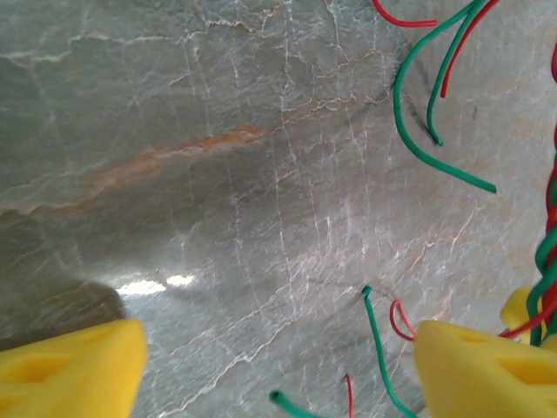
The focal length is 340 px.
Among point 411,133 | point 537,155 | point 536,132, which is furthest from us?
point 537,155

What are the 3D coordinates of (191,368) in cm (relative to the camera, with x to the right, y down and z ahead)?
(-2.9, 5.4, 11.7)

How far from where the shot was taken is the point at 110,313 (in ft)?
0.307

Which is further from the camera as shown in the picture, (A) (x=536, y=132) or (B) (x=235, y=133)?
(A) (x=536, y=132)

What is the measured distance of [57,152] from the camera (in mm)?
77

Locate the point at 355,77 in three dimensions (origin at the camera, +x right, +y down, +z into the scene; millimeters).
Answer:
(33, -53, 136)

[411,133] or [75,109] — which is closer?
[75,109]

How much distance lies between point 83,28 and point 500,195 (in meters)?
0.328

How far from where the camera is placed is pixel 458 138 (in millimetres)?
212

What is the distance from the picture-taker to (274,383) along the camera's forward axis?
15.0 centimetres

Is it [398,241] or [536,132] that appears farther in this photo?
[536,132]

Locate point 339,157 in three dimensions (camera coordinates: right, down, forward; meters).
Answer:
(0.027, -0.022, 0.142)

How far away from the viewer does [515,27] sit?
0.755 feet

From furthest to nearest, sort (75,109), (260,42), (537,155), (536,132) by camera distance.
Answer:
(537,155)
(536,132)
(260,42)
(75,109)

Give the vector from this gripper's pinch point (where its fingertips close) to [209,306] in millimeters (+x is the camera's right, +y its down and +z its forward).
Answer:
(-23, -2, 22)

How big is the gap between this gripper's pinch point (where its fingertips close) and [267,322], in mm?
45

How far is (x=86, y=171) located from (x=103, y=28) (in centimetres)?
3.3

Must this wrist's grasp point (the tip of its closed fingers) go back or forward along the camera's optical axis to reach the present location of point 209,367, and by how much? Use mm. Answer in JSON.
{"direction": "forward", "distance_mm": 28}

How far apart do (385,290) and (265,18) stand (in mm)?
155

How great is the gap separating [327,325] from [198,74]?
0.127 metres

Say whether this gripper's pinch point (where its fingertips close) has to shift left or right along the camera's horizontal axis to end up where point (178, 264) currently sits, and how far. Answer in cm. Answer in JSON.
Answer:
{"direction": "left", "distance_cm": 3.0}

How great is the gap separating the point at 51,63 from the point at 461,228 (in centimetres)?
26.4

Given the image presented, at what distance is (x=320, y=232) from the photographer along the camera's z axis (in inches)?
5.71

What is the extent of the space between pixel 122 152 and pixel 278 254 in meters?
0.068

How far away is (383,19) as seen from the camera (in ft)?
0.456

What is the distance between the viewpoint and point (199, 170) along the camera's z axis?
3.98 inches

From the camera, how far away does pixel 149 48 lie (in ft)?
0.276
